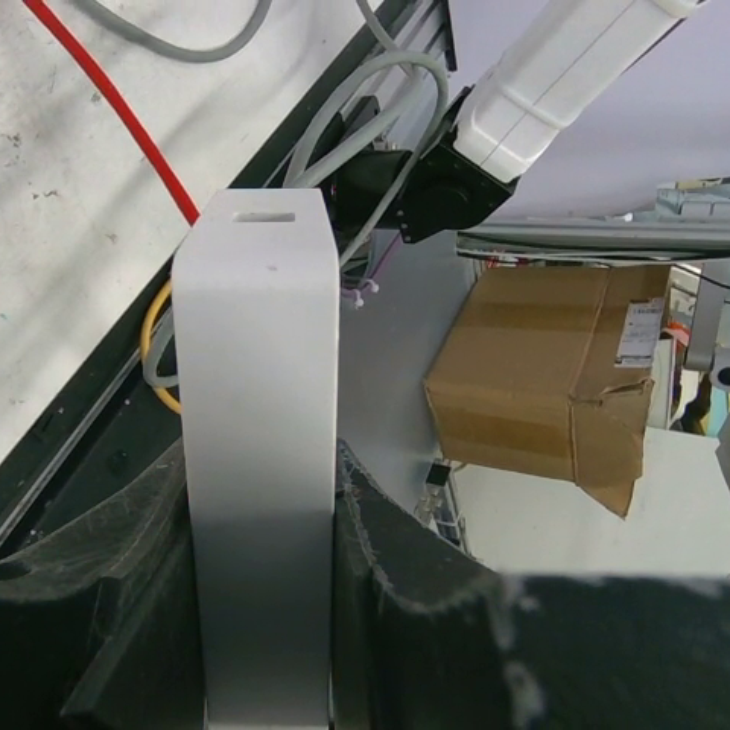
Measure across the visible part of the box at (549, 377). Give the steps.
Real size ≈ 24.8 cm
Edge pixels: (435, 361), (650, 392)
Size in pixels = √((650 − 435)² + (392 − 361)²) = 217 px
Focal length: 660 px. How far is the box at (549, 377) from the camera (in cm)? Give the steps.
Distance from the camera = focal length × real size / size in pixels = 660 × 24.8 / 217 = 75.4 cm
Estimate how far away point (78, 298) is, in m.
0.34
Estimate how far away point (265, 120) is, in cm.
45.9
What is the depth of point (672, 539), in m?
2.16
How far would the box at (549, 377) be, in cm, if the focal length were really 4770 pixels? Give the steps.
Distance from the camera = focal length × real size / size in pixels = 4770 × 24.8 / 217 = 545.1 cm
